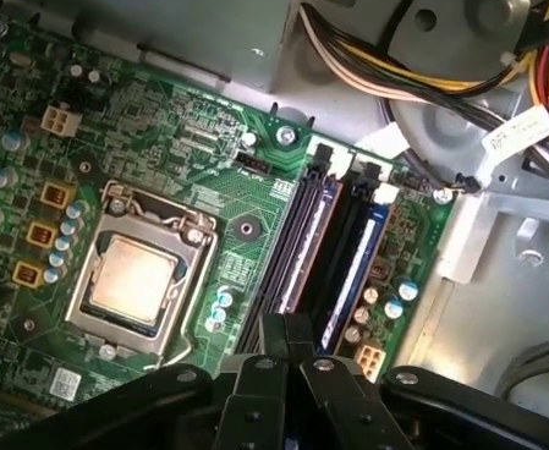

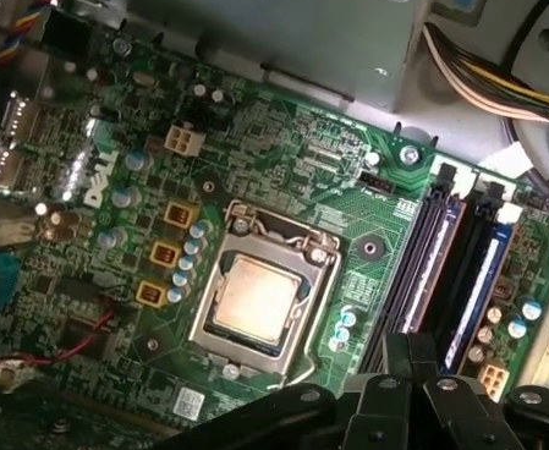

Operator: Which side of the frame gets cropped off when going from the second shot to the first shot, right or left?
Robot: left
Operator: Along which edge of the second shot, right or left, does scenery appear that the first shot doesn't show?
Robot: left
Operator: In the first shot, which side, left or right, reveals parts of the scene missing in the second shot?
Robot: right
